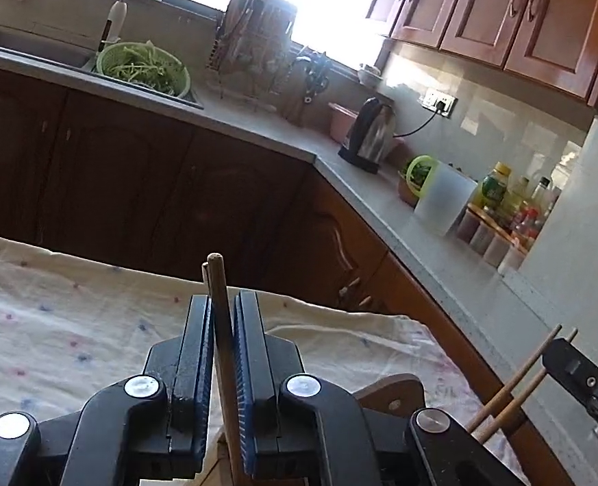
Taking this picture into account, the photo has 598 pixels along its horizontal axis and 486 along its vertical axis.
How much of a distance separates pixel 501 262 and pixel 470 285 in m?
0.266

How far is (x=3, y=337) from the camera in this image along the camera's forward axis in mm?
282

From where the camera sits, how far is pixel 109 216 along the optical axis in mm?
1111

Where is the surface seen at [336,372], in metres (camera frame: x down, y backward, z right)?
(0.147, -0.469, 0.047)

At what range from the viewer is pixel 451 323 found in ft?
2.278

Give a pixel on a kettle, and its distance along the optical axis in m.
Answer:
[368,131], 1.308 m

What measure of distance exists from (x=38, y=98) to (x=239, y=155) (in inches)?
22.27

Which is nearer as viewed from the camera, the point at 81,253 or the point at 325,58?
the point at 81,253

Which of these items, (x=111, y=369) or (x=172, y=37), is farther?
(x=172, y=37)

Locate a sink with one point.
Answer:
(19, 40)

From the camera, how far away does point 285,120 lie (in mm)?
1545

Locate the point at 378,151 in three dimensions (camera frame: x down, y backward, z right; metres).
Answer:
(-0.290, -1.350, 0.266)

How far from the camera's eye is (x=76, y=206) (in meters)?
1.058

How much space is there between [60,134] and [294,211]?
70.1 centimetres

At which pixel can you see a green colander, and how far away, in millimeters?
(142, 66), 1158 millimeters

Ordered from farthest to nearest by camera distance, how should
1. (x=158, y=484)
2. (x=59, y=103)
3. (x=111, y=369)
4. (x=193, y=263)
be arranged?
1. (x=193, y=263)
2. (x=59, y=103)
3. (x=111, y=369)
4. (x=158, y=484)

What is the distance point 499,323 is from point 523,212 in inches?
21.26

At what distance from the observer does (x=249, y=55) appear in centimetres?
136.0

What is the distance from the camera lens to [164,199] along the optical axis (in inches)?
44.91

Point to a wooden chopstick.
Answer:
(216,289)

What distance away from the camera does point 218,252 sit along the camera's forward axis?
4.153ft
